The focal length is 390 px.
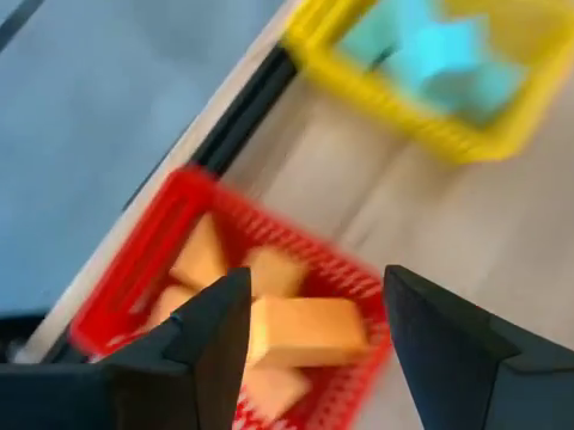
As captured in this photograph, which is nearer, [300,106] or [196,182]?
[196,182]

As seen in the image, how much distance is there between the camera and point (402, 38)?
0.830ft

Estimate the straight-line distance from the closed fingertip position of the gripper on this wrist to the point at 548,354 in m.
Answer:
0.06

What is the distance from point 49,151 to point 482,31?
124.8 cm

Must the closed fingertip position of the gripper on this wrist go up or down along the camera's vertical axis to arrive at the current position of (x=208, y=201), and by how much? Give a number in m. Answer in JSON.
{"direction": "up", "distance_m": 0.029}

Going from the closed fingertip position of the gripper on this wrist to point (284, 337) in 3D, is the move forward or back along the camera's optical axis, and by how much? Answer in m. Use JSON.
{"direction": "forward", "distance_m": 0.096}

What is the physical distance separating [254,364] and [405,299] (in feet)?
0.47

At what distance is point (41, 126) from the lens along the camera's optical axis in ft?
3.92

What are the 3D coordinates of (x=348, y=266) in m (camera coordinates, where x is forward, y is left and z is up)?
(0.225, -0.036, -0.030)

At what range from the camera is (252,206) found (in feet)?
0.74

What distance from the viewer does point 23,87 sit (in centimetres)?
123.4

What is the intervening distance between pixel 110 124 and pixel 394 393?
1.18 meters

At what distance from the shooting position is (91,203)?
3.704 ft

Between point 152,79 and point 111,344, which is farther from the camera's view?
point 152,79

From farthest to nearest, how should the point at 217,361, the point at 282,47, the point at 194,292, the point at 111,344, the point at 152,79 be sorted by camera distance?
1. the point at 152,79
2. the point at 282,47
3. the point at 194,292
4. the point at 111,344
5. the point at 217,361

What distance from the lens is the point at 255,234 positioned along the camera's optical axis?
25.9 centimetres

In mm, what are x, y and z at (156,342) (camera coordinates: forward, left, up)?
(64, 22, -21)

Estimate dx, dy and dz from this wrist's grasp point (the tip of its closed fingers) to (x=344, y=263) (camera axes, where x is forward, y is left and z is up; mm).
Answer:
(114, -23, -8)

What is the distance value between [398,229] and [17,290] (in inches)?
47.22

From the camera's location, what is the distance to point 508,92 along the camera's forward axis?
0.25 meters

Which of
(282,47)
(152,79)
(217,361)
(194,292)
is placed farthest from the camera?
(152,79)

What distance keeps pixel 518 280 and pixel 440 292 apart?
19.9cm

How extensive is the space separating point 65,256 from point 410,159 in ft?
3.64

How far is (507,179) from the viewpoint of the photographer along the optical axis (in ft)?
0.86

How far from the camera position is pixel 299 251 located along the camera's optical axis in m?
0.24

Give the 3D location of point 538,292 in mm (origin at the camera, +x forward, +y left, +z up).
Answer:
(244, -160, -49)

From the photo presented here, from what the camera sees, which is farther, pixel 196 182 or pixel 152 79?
pixel 152 79
